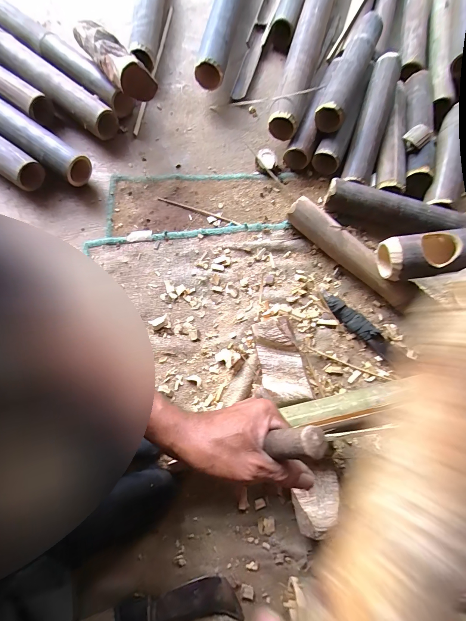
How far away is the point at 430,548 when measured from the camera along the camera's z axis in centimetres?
12.2

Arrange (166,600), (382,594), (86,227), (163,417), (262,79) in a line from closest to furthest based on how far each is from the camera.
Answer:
(382,594), (163,417), (166,600), (86,227), (262,79)

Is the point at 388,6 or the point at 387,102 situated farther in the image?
the point at 388,6

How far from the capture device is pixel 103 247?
1.819ft

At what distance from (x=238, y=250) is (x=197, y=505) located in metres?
0.45

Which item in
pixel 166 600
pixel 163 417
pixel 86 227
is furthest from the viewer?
pixel 86 227

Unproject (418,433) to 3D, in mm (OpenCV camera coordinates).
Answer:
(87, 58, 138)

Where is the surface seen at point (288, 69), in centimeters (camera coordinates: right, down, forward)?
(10.9, -47.8, 57.9)

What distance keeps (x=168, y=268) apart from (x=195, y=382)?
0.723 feet

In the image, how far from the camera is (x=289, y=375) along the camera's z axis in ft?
1.59

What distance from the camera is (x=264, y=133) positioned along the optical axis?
2.099ft

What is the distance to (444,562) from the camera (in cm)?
11.7

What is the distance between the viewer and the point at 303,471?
277 millimetres

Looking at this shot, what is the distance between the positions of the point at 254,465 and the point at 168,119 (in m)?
0.69

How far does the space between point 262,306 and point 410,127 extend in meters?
0.48

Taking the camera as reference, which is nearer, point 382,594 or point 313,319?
point 382,594

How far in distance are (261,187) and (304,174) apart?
9.6cm

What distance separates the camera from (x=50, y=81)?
1.887ft

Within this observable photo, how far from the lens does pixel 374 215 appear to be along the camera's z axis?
57.7 centimetres

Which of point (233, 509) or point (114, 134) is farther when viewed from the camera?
point (114, 134)

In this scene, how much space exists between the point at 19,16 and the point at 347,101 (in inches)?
27.87

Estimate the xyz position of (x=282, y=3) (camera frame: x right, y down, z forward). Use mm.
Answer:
(116, -718, 683)

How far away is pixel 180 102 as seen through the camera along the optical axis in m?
0.65
